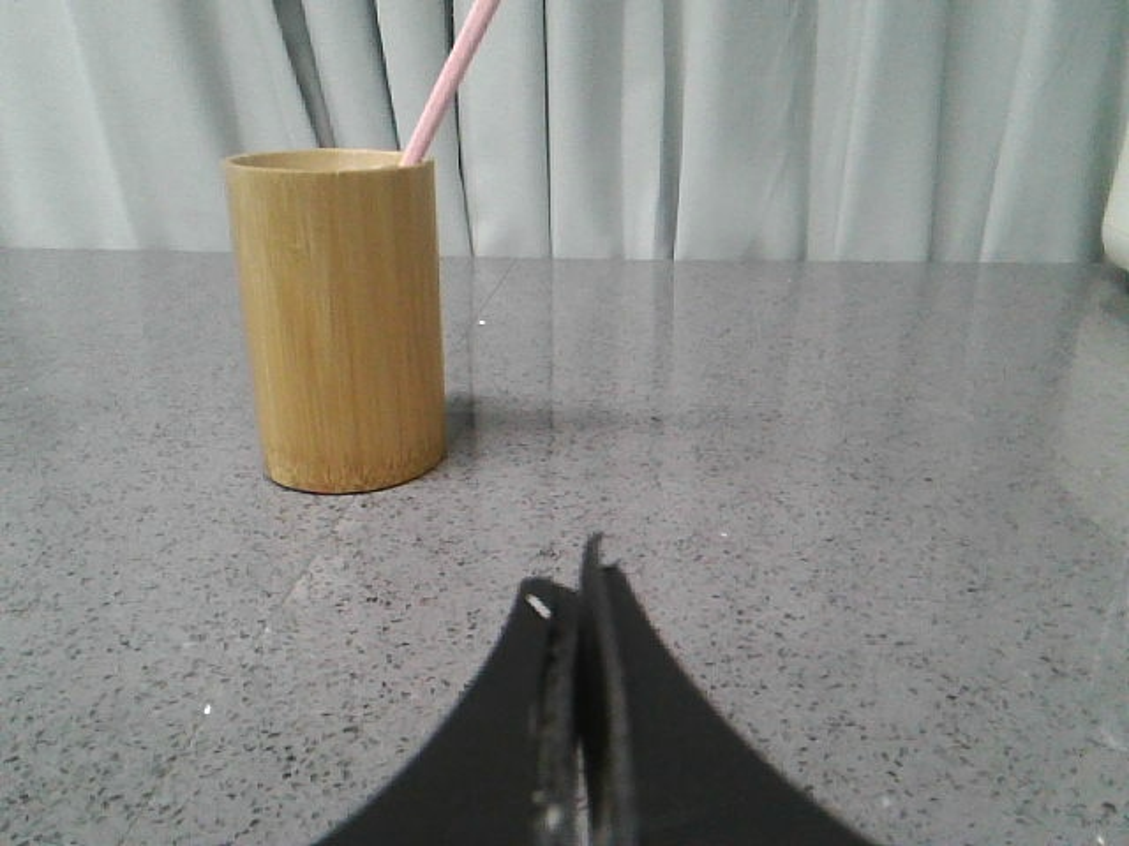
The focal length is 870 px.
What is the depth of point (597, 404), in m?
0.449
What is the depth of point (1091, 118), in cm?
66.7
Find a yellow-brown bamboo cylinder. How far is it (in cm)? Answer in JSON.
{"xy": [330, 224], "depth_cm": 31.8}
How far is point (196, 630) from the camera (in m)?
0.275
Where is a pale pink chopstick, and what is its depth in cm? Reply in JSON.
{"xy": [426, 136], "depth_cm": 33.6}
